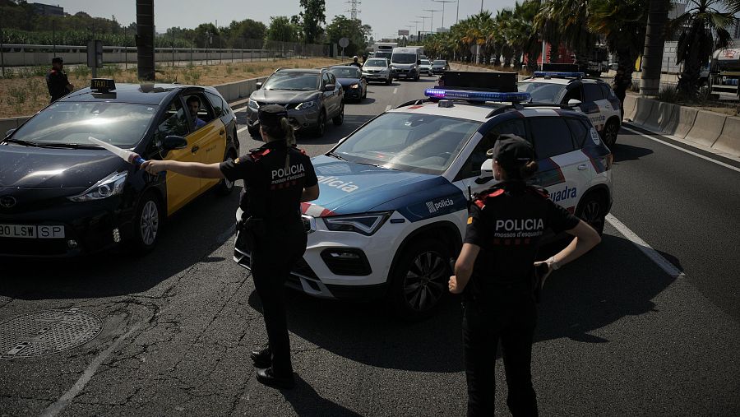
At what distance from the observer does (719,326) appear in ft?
16.9

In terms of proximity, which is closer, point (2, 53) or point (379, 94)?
point (2, 53)

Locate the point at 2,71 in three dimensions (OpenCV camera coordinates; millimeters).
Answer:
(-13177, -4899, 22531)

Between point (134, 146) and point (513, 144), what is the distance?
15.6ft

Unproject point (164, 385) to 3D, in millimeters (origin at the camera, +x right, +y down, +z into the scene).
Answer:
(-1297, 1118, 3969)

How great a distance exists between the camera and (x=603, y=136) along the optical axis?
14.3 meters

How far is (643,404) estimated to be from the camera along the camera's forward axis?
3936 millimetres

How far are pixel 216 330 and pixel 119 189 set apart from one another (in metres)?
2.00

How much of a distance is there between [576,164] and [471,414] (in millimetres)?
4069

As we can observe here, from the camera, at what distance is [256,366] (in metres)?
4.25

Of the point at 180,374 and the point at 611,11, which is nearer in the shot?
the point at 180,374

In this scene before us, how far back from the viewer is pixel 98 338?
4574 millimetres

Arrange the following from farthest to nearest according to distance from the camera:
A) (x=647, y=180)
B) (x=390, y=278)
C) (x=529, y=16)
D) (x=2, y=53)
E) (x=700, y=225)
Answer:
(x=529, y=16) → (x=2, y=53) → (x=647, y=180) → (x=700, y=225) → (x=390, y=278)

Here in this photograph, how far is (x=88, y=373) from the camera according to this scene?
13.3 feet

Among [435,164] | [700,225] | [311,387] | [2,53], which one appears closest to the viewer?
[311,387]

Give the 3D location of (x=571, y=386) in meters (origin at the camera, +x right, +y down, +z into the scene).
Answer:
(1.33, 1.17, 4.14)

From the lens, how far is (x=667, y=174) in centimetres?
1190

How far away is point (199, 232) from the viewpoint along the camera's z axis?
7.34m

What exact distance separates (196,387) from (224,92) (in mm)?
19643

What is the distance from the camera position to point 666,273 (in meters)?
6.39

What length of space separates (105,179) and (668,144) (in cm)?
1446

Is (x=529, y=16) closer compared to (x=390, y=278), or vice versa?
(x=390, y=278)

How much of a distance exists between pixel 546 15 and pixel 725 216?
32.2 meters
